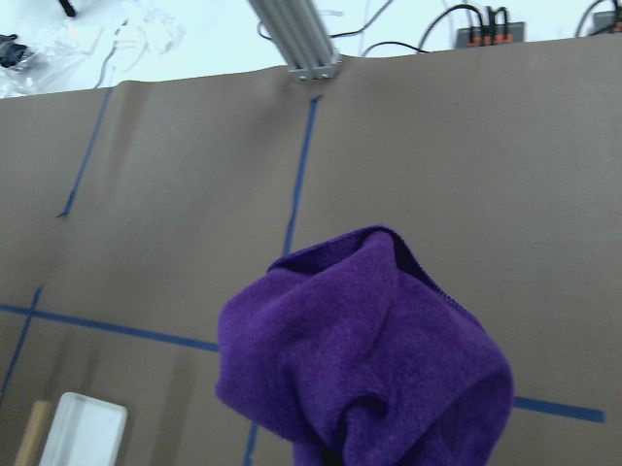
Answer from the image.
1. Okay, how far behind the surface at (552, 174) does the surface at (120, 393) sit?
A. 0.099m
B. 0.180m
A
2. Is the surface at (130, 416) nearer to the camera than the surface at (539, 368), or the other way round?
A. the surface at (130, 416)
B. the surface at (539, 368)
B
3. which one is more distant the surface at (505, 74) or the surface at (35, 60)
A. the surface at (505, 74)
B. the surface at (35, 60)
B
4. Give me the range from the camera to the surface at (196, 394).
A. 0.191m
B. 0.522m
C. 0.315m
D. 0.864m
B
